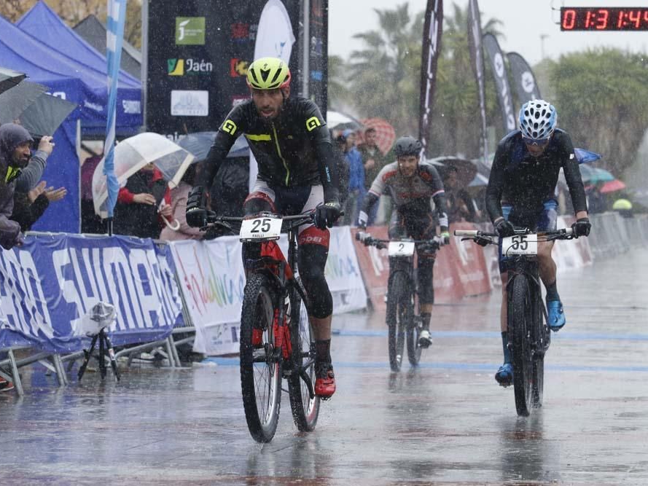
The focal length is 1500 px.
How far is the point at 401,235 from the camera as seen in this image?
45.4 feet

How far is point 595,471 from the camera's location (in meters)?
7.20

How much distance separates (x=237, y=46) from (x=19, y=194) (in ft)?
20.8

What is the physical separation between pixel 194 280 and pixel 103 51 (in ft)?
31.6

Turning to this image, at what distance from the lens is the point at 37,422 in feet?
29.8

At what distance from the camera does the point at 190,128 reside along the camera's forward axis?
57.9 ft

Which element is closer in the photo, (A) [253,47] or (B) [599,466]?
(B) [599,466]

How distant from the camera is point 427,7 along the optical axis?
846 inches

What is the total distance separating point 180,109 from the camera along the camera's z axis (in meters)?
17.7

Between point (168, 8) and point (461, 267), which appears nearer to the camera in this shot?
point (168, 8)

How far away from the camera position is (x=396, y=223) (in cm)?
1390

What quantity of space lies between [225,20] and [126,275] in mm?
5634

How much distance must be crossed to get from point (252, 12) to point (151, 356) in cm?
536

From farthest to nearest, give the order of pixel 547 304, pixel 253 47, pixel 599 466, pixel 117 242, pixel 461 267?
1. pixel 461 267
2. pixel 253 47
3. pixel 117 242
4. pixel 547 304
5. pixel 599 466

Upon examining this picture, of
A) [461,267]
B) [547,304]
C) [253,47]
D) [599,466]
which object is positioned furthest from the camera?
[461,267]

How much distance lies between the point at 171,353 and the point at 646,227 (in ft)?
149

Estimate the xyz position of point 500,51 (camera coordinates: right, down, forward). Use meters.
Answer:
(3.56, -3.87, 30.34)

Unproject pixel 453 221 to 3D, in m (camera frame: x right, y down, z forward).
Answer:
(2.16, -0.36, 25.04)

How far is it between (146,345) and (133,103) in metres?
5.95

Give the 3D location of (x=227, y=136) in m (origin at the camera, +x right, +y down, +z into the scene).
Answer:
(-0.53, -0.59, 8.30)

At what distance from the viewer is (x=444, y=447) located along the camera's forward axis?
803 centimetres

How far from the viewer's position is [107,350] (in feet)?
39.0

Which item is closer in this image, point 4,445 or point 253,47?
point 4,445
